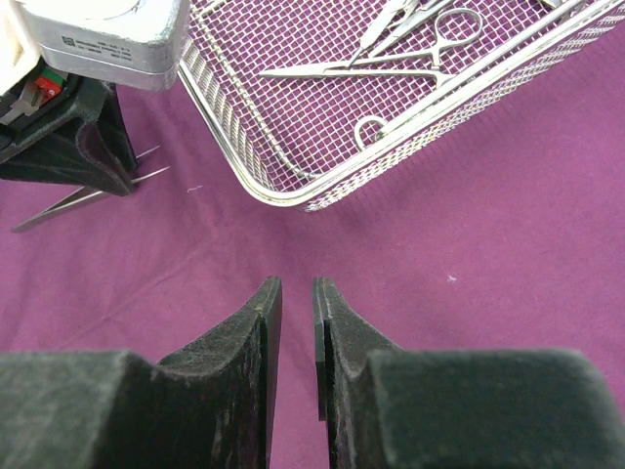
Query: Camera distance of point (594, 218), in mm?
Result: around 218 mm
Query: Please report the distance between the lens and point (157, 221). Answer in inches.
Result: around 10.5 in
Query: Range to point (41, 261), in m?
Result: around 0.280 m
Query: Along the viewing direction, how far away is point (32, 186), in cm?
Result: around 28.8 cm
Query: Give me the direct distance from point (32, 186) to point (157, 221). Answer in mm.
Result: around 110 mm
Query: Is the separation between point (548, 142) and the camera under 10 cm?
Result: no
